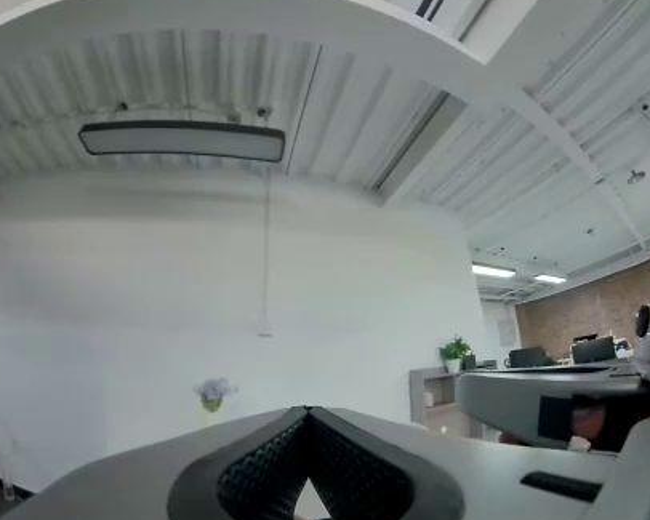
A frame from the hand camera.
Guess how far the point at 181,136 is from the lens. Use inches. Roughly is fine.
Approximately 44 inches.
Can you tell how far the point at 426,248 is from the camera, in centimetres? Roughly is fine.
Approximately 214 centimetres.
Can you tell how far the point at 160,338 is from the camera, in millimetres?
Approximately 1203 millimetres.
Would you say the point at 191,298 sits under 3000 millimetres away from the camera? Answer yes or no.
Yes.
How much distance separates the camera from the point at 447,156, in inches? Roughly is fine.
Approximately 72 inches.
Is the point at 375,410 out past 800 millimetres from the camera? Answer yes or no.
Yes.
